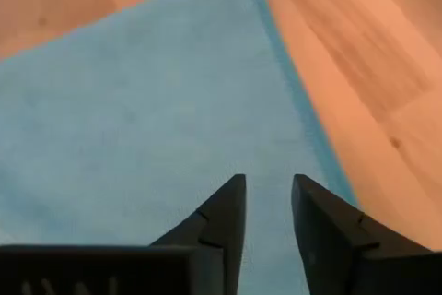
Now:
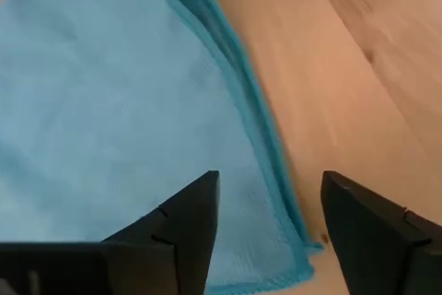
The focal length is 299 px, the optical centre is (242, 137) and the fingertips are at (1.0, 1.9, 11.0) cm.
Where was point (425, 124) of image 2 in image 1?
out of view
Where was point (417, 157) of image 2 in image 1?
[439, 223]
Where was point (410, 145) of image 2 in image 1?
[431, 214]
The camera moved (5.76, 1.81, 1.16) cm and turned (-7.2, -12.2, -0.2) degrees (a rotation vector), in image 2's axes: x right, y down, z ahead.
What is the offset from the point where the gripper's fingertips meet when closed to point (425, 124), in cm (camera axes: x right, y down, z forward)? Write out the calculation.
In image 1: out of view, so can't triangulate
Depth: about 11.2 cm
Right of the camera = (x - centre x) * depth / focal length = (425 - 242) * 11.2 / 299 = 6.9 cm
Down from the camera = (y - centre y) * depth / focal length = (124 - 137) * 11.2 / 299 = -0.5 cm
From the fingertips = (right, down, depth) - fingertips = (6.9, -0.5, 11.2) - (1.0, 1.9, 11.0) = (5.9, -2.4, 0.2) cm
Is that point where the fingertips would close? no
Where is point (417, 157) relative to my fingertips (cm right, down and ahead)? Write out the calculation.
In image 1: (439, 223)
Lens distortion: small
Without the rotation = (439, 223) rotated by (7.2, 12.2, 0.2) degrees = (538, 196)
Disparity in x = 538 - 417 = 121 px
Pixels from centre = 538 - 242 = 296 px
Depth = (focal length * move right - pixels from centre * move ahead) / disparity = (299 * 5.76 - 296 * 1.16) / 121 = (1722.24 - 343.36) / 121 = 1378.88 / 121 = 11.4 cm
Right of the camera = (x - centre x) * depth / focal length = (417 - 242) * 11.4 / 299 = 6.7 cm
Down from the camera = (y - centre y) * depth / focal length = (157 - 137) * 11.4 / 299 = 0.8 cm
From the fingertips = (right, down, depth) - fingertips = (6.7, 0.8, 11.4) - (1.0, 1.9, 11.0) = (5.7, -1.1, 0.4) cm
Is that point where the fingertips would close? no
